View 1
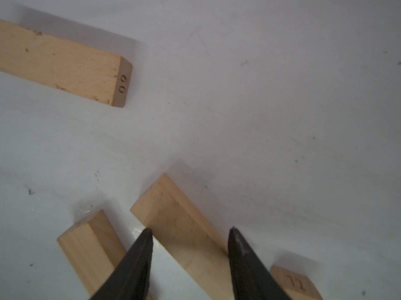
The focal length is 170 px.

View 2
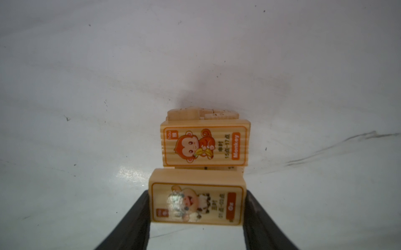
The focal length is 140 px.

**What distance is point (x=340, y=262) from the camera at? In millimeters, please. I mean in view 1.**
Estimated at 113 millimetres.

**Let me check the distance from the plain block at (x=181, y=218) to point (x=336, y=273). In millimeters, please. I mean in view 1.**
Around 103 millimetres.

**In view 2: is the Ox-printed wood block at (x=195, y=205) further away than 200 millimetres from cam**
no

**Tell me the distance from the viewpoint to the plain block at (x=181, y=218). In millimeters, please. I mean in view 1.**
That's 96 millimetres.

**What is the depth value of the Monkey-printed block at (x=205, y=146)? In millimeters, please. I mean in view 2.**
The camera is 96 millimetres from the Monkey-printed block at (x=205, y=146).

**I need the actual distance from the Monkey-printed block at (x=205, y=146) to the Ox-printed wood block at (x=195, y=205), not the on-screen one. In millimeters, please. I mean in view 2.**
Around 35 millimetres.

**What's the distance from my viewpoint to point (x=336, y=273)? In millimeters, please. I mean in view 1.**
It's 114 millimetres away.

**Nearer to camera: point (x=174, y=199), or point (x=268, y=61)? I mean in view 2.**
Point (x=174, y=199) is closer.

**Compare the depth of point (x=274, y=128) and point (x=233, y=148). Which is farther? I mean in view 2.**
point (x=274, y=128)

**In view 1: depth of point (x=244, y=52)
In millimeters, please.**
93 millimetres or so.

